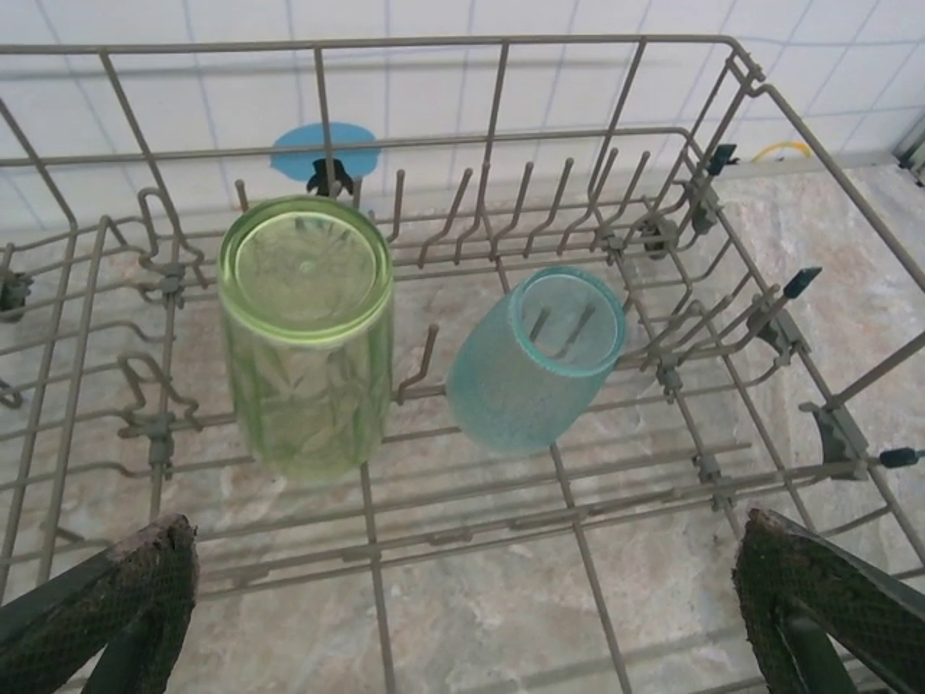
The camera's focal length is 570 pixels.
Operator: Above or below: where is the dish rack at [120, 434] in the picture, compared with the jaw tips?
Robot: above
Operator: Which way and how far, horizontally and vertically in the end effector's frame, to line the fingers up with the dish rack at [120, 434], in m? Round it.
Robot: left by 0.19, down by 0.11
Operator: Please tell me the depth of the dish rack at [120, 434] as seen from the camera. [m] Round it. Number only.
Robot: 0.30
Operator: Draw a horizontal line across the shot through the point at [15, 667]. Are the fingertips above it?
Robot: yes
